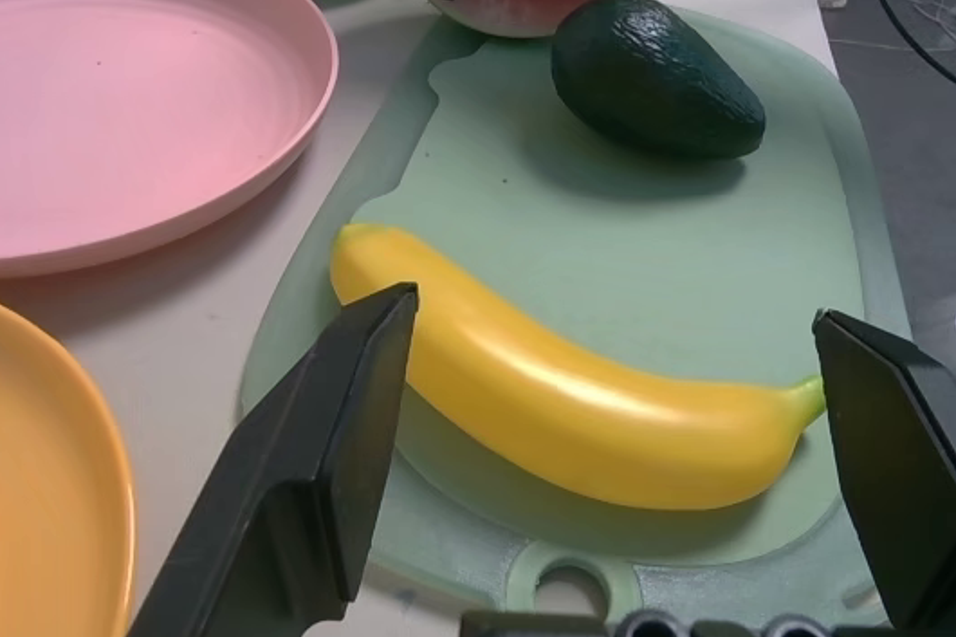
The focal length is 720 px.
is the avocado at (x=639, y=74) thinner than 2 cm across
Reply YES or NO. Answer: NO.
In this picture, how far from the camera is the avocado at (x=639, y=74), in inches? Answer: 10.8 in or so.
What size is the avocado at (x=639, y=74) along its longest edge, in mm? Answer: around 84 mm
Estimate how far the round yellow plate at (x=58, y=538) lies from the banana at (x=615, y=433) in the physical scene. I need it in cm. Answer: Straight line: 13.0 cm.
